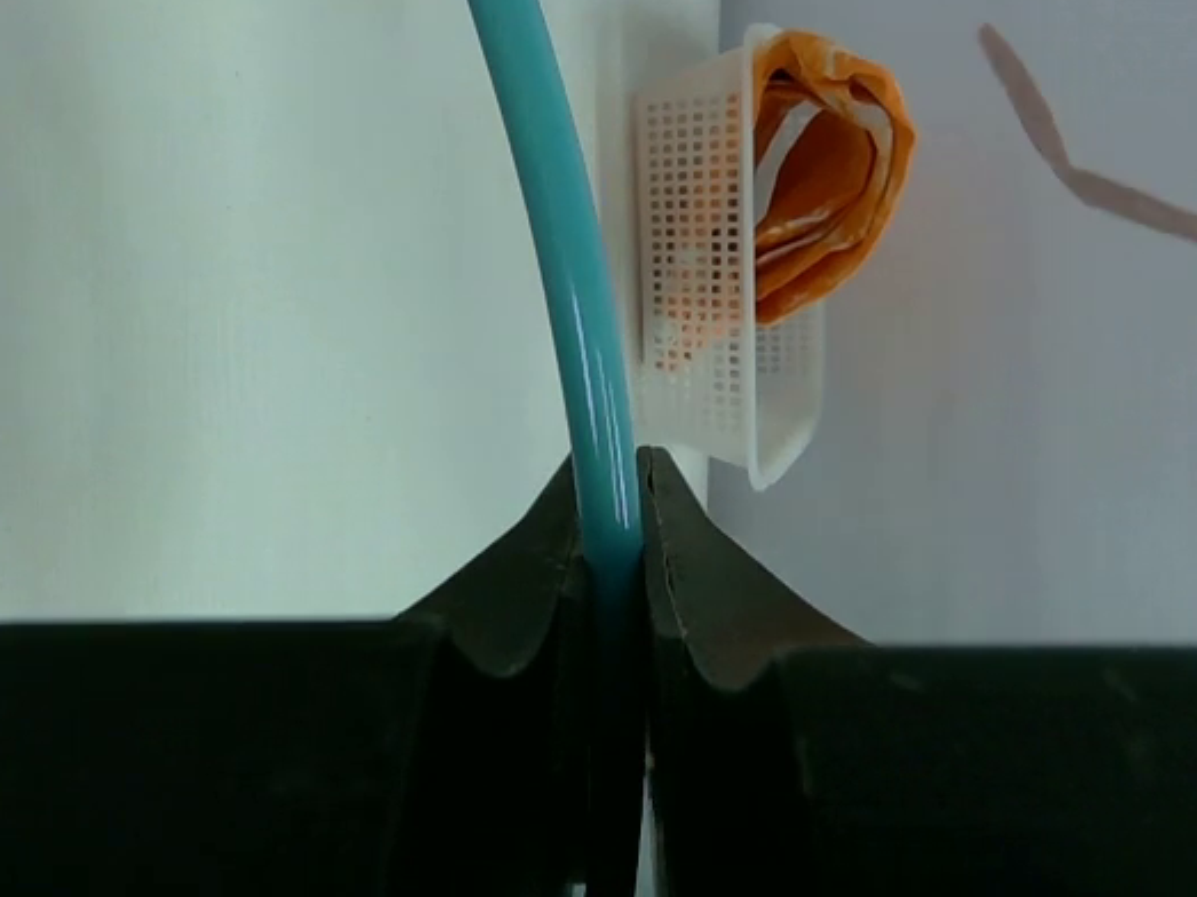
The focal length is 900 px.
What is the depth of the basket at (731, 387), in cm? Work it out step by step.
Physical size: about 29.9 cm
Edges: (727, 53), (730, 463)
Apparent size = sqrt((730 - 727)^2 + (463 - 53)^2) = 410 px
Depth = focal length * physical size / apparent size = 900 * 29.9 / 410 = 65.6 cm
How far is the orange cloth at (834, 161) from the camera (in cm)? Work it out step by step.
Physical size: about 17.2 cm
Edges: (834, 44), (834, 289)
Apparent size = 289 - 44 = 245 px
Depth = focal length * physical size / apparent size = 900 * 17.2 / 245 = 63.2 cm
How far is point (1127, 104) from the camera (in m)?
0.79
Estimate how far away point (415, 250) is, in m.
0.45
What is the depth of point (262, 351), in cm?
35.6
